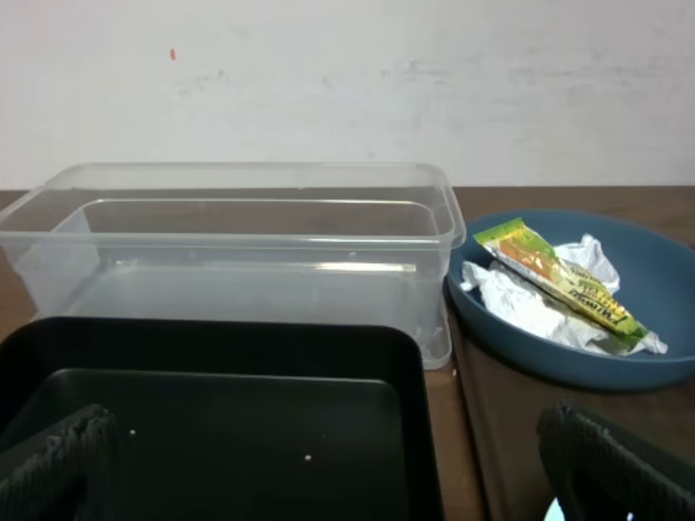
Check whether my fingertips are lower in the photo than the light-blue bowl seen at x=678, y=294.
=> yes
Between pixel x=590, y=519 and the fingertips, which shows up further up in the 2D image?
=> the fingertips
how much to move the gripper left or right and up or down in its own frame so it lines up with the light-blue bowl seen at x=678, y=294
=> right by 10.6 inches, down by 4.2 inches
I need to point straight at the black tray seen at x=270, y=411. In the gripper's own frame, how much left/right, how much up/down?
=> left by 1.4 inches, down by 5.8 inches
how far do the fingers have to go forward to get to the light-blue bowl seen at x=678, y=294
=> around 9.4 inches
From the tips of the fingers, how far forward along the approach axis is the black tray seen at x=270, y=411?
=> around 6.2 inches
